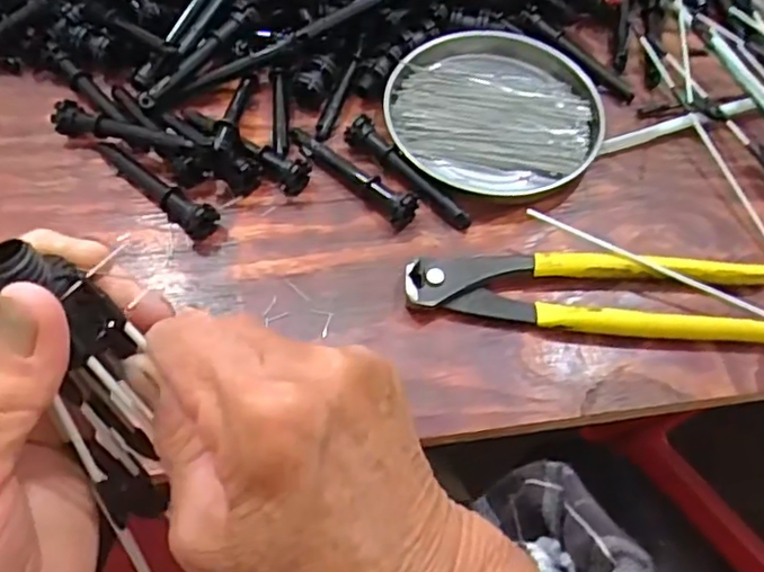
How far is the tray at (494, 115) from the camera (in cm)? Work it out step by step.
Edge pixels: (382, 110), (604, 110)
Physical size ≈ 14.2 cm
Apparent size = 604 - 382 = 222 px
Focal length ≈ 680 px
Depth = focal length × physical size / apparent size = 680 × 14.2 / 222 = 43.5 cm
